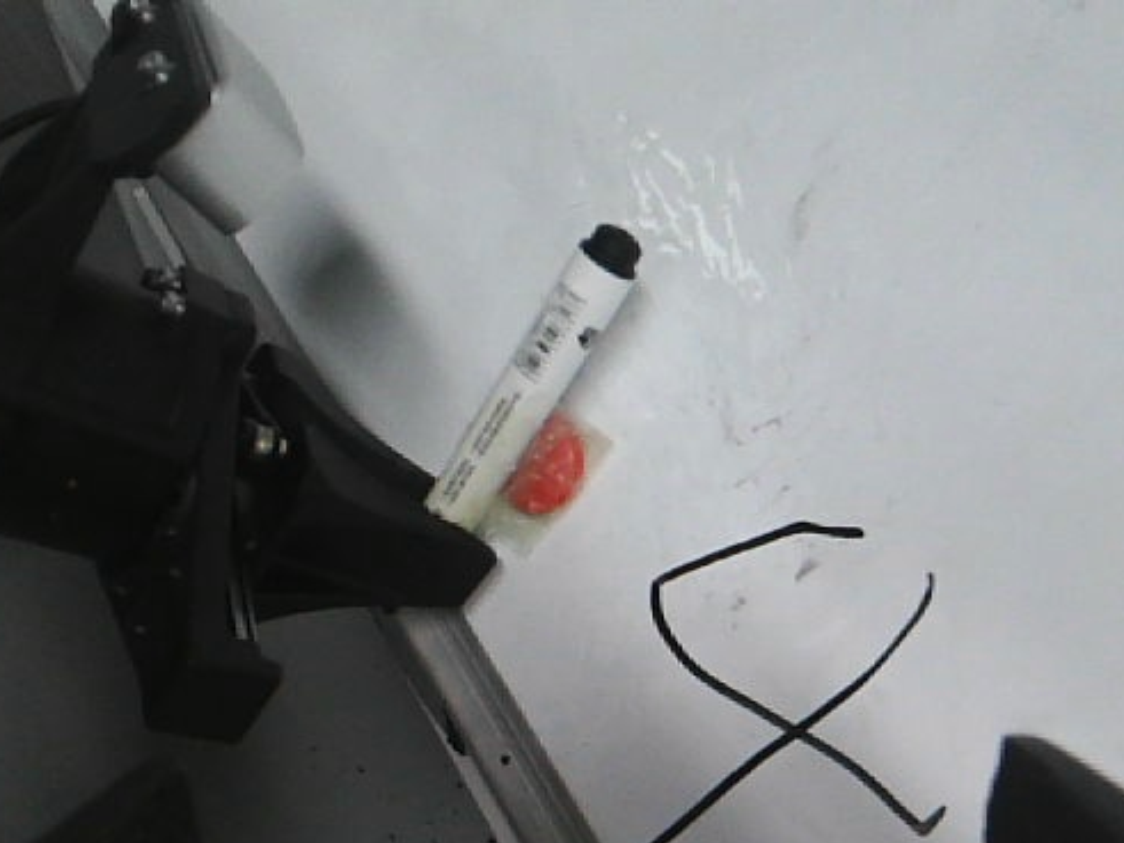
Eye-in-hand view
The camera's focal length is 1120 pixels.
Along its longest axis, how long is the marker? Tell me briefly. About 89mm.
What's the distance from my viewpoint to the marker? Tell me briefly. Maybe 278mm.
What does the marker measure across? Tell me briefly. Approximately 16mm.
